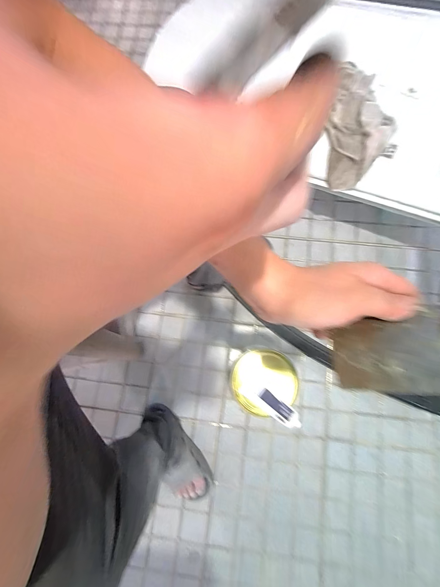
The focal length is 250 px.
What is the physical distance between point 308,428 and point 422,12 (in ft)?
4.692

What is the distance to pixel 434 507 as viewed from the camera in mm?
636

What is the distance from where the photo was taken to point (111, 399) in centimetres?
75.9

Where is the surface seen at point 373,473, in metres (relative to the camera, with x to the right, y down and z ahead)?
(0.435, 0.513, 0.663)

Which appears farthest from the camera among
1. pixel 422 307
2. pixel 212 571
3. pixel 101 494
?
pixel 212 571

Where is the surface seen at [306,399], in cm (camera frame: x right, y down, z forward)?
(25.9, 32.2, 71.6)

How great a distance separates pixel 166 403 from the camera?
74.1cm

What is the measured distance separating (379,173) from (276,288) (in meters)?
0.711

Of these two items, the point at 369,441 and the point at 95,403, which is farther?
the point at 95,403

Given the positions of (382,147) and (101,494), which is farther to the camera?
(382,147)

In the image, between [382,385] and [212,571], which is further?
[212,571]

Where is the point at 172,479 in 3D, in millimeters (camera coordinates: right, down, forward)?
(-128, 505, 644)

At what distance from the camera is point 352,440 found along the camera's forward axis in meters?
0.687

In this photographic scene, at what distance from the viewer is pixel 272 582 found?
0.627 metres

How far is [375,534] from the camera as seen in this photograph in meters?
0.629

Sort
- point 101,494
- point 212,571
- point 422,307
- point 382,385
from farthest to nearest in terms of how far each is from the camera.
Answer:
point 212,571, point 101,494, point 422,307, point 382,385

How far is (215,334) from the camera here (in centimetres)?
79.2

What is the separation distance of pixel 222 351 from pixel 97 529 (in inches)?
21.59

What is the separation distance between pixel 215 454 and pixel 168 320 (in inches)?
16.79

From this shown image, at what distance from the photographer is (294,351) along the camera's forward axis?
2.457 ft

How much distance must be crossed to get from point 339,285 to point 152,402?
28.42 inches

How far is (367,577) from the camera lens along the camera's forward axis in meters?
0.604

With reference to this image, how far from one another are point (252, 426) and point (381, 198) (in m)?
0.748
